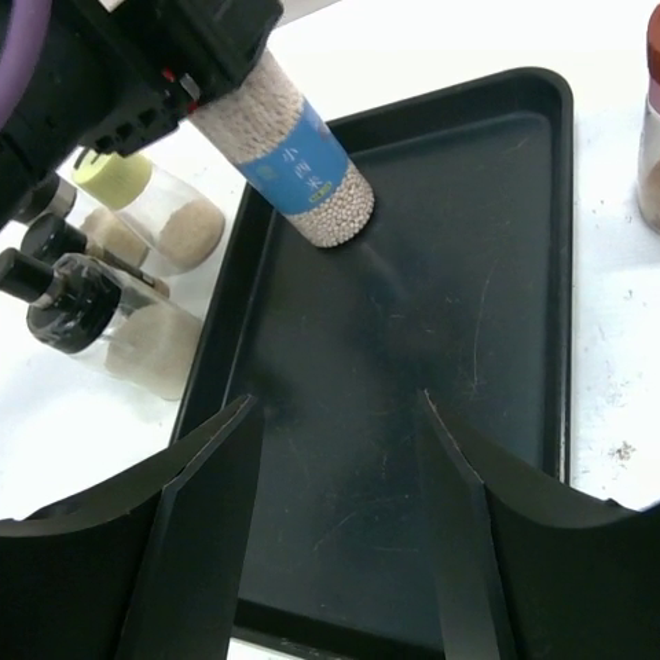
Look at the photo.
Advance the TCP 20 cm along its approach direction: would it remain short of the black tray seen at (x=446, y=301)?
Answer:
no
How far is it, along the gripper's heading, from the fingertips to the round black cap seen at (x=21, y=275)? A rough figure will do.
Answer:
That'd be 14 cm.
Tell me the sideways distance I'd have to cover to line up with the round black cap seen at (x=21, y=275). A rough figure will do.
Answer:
That's 18 cm left.
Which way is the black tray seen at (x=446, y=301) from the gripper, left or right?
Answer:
Right, that's it.
